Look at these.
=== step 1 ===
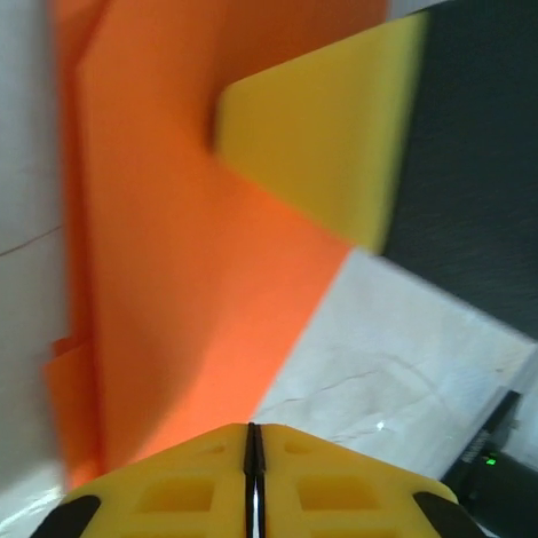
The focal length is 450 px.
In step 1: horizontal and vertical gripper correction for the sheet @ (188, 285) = Left by 1.5 cm, then up by 2.7 cm.
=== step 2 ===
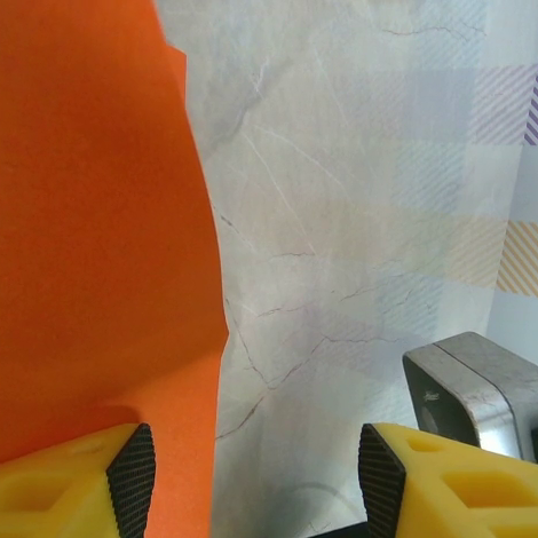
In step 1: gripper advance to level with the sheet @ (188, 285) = 2.1 cm.
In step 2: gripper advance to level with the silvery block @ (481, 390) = 1.7 cm.
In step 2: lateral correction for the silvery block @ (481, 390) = Right.
